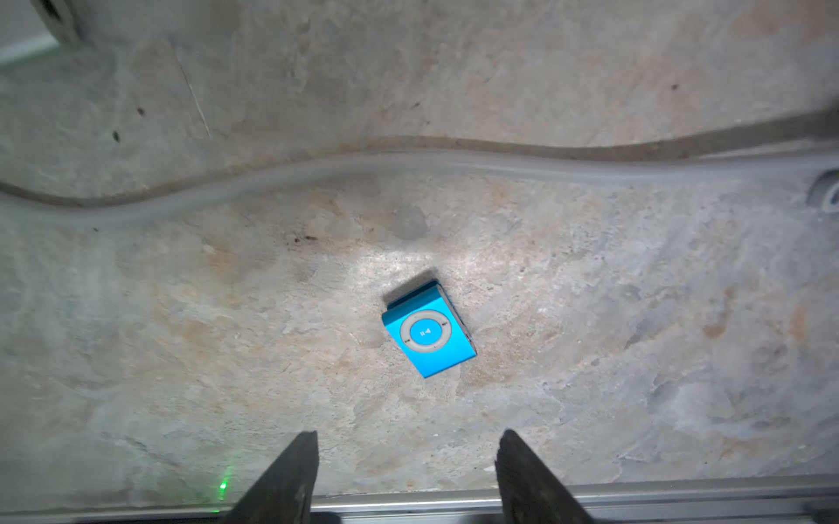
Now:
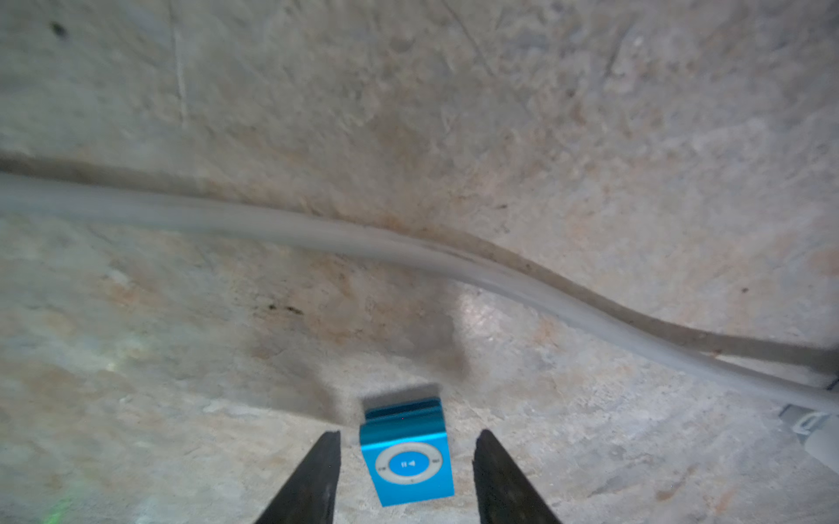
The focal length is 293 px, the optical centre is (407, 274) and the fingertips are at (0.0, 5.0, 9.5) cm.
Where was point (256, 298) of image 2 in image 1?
[285, 237]
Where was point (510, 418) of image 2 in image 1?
[507, 282]
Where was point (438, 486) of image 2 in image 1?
[457, 348]
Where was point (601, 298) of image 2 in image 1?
[533, 147]
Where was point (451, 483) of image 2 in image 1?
[467, 344]
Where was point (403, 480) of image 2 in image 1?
[428, 348]
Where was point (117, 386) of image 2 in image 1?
[230, 327]
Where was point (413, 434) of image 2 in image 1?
[420, 305]
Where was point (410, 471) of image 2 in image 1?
[429, 339]
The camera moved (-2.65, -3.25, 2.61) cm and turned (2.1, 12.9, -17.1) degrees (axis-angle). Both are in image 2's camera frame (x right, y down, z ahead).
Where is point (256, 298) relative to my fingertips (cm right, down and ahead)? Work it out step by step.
Match in image 1: (285, 237)
Lens distortion: small
Corrected for the turn = (285, 237) rotated by (-2.1, -12.9, 17.1) degrees = (218, 195)
Disparity in y = 195 - 298 = -103 px
Pixels from centre = 195 - 274 = -79 px
Depth = (focal length · move down - pixels from centre · move ahead) / disparity = (293 · (-3.25) - (-79) · 2.61) / (-103) = (-952.25 - (-206.19)) / (-103) = -746.06 / (-103) = 7.2 cm
Right of the camera = (x - centre x) · depth / focal length = (256 - 407) · 7.2 / 293 = -3.7 cm
Down from the camera = (y - centre y) · depth / focal length = (298 - 274) · 7.2 / 293 = 0.6 cm
Offset = (right, down, depth) - fingertips = (-3.7, 0.6, 7.2) - (0.0, 5.0, 9.5) = (-3.7, -4.4, -2.3) cm
Is that point where the fingertips would close? no
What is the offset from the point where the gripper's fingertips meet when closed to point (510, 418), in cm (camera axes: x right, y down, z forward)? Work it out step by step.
Match in image 1: (507, 282)
Lens distortion: small, but non-square pixels can throw off triangulation
Depth ≈ 10.6 cm
Right of the camera ≈ 3.7 cm
Down from the camera ≈ 4.9 cm
Offset = (right, down, depth) - fingertips = (3.7, 4.9, 10.6) - (0.0, 5.0, 9.5) = (3.7, -0.1, 1.1) cm
Is that point where the fingertips would close? maybe
